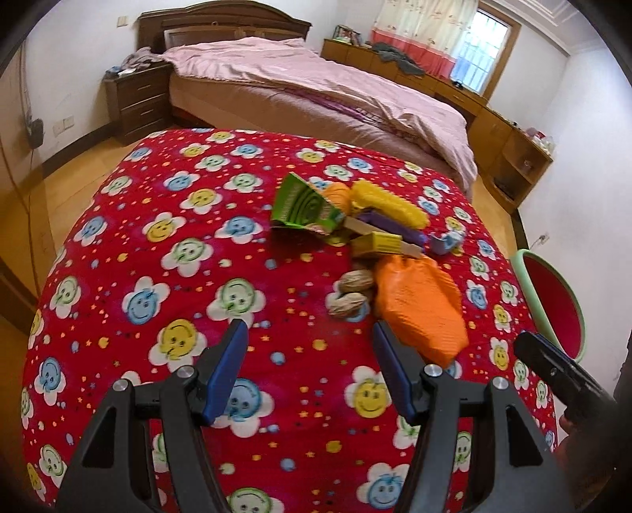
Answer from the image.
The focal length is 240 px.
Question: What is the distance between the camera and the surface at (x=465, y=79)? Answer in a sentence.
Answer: The camera sees the surface at (x=465, y=79) at a depth of 2.132 meters.

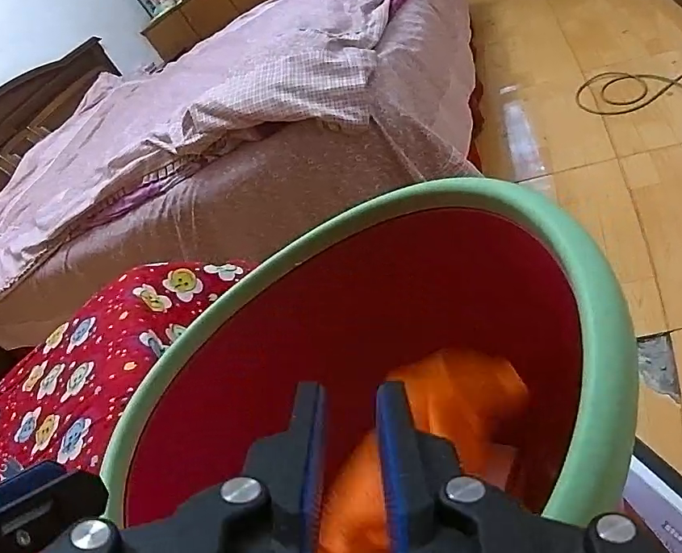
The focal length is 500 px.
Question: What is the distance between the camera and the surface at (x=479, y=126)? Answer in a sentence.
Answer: The camera sees the surface at (x=479, y=126) at a depth of 1.376 meters.

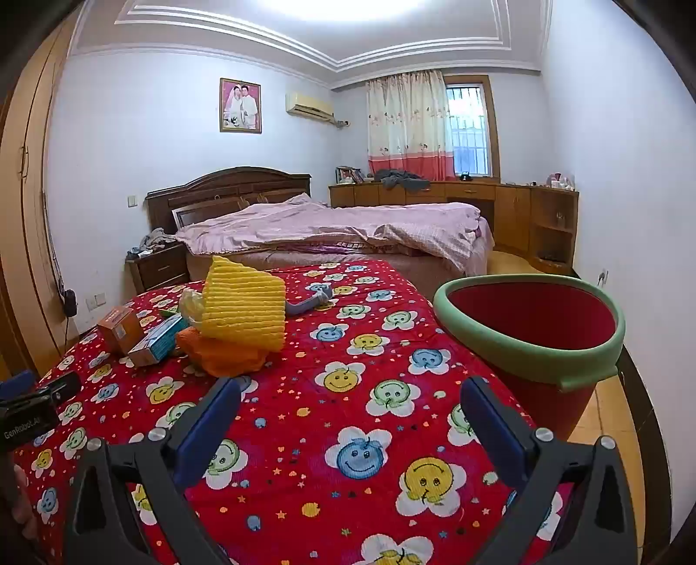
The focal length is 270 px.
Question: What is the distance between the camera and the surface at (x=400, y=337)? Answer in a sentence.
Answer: The camera sees the surface at (x=400, y=337) at a depth of 0.247 meters.

